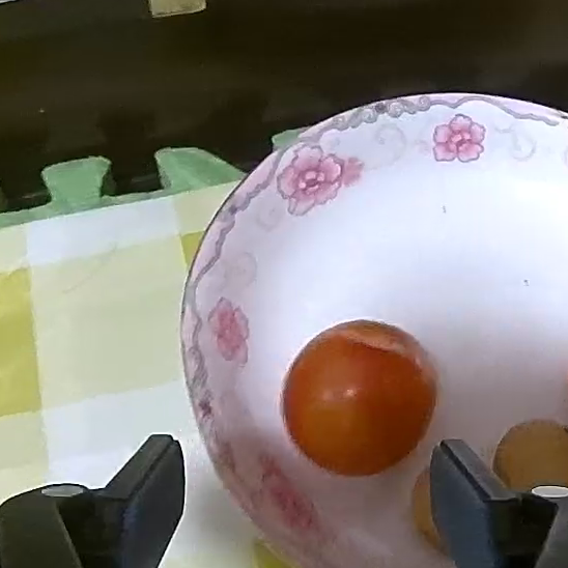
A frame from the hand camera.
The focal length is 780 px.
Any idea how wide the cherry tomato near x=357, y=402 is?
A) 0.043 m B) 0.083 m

A

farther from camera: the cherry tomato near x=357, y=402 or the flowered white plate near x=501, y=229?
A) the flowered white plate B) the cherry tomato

A

